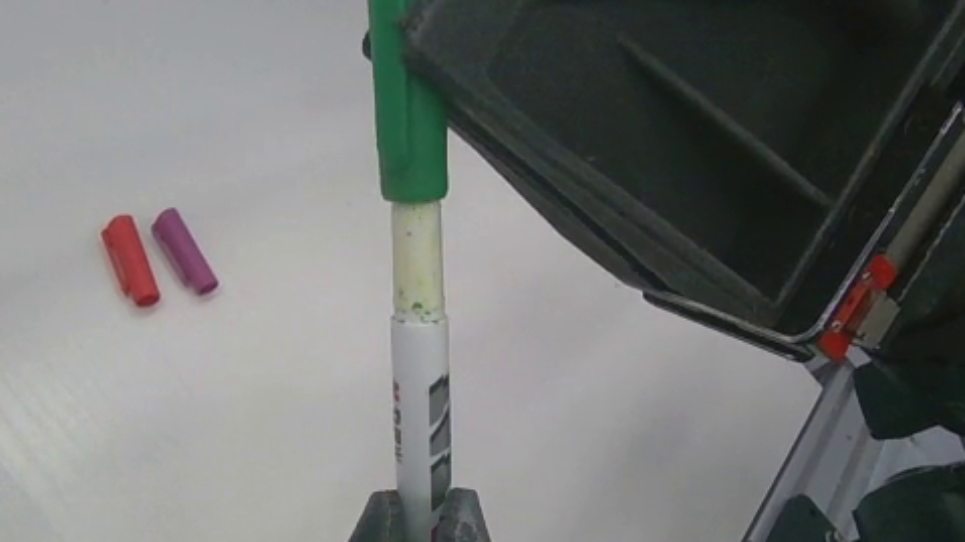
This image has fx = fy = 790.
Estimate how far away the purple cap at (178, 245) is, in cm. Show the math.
Actual size ≈ 4.2 cm
Endpoints: (161, 214), (206, 293)
Size in the image = sqrt((206 - 161)^2 + (293 - 214)^2) = 91 px
Distance = focal length * actual size / size in the image = 790 * 4.2 / 91 = 36.5 cm
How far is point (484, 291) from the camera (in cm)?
46.2
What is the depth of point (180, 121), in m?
0.398
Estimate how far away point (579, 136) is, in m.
0.123
